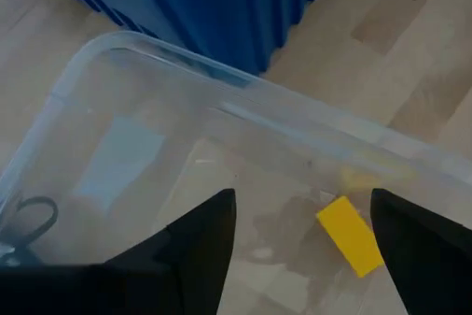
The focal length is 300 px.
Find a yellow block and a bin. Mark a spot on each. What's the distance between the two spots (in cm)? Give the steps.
Yellow block: pixel (341, 221), depth ≈ 25.0 cm
Bin: pixel (150, 136), depth ≈ 30.9 cm
Difference across the image ≈ 19.8 cm
Depth difference = 30.9 - 25.0 = 5.9 cm
Straight-line distance = √(difference across the image² + depth difference²) = √(19.8² + 5.9²) = 20.7 cm
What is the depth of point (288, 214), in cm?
28.3
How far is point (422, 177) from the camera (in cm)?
28.0
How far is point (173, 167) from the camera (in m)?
0.301
